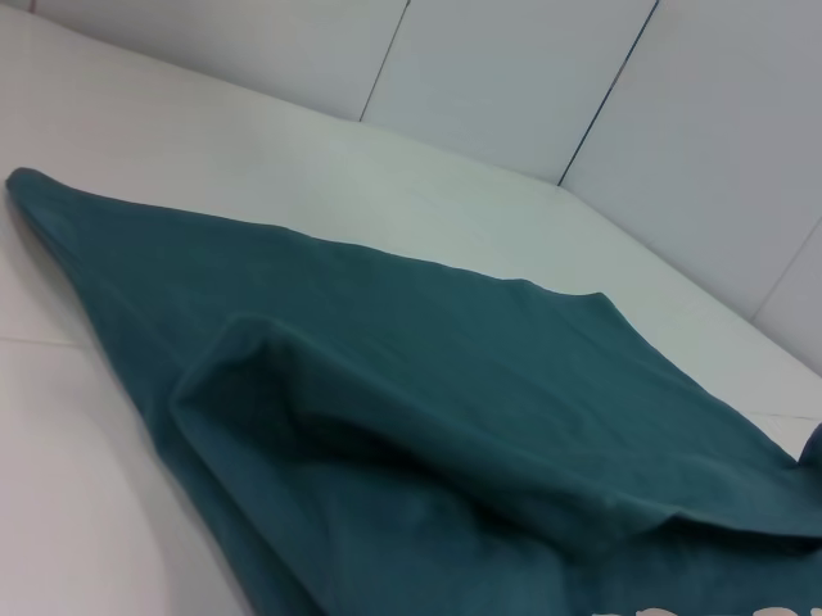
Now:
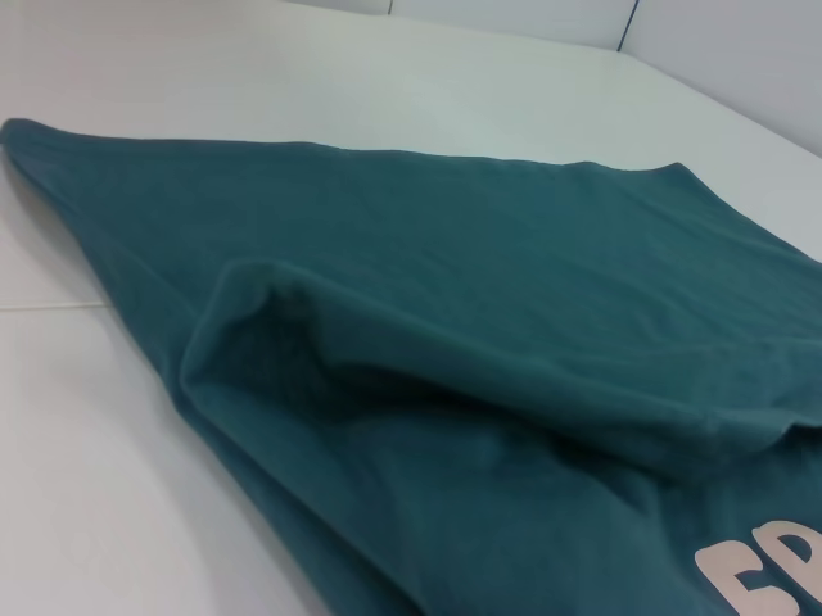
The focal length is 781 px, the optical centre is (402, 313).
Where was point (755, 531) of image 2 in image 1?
[638, 613]
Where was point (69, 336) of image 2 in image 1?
[63, 368]
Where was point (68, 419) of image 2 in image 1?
[59, 439]
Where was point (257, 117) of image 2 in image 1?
[237, 197]
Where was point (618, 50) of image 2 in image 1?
[558, 185]
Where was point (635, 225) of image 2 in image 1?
[560, 341]
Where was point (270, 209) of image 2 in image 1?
[244, 281]
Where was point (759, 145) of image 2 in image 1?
[673, 288]
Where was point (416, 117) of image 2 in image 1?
[378, 218]
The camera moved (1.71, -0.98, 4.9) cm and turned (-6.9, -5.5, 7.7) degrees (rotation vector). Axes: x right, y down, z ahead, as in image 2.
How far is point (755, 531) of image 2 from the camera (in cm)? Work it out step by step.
In image 1: (638, 613)
Lens distortion: small
Corrected for the turn = (638, 613) rotated by (6.9, 5.5, -7.7) degrees = (745, 480)
Shift in y = 480 - 531 = -51 px
Pixels from centre = 480 - 313 = 167 px
Depth = (focal length * move down - pixels from centre * move ahead) / shift = (781 * (-0.98) - 167 * 4.9) / (-51) = (-765.38 - 818.3) / (-51) = -1583.68 / (-51) = 31.1 cm
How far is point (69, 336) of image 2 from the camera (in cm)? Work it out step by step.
In image 1: (63, 368)
Lens distortion: small
Corrected for the turn = (63, 368) rotated by (6.9, 5.5, -7.7) degrees = (154, 312)
Shift in x = 154 - 69 = 85 px
Pixels from centre = 154 - 402 = -248 px
Depth = (focal length * move right - pixels from centre * move ahead) / shift = (781 * 1.71 - (-248) * 4.9) / 85 = (1335.51 - (-1215.2)) / 85 = 2550.71 / 85 = 30.0 cm
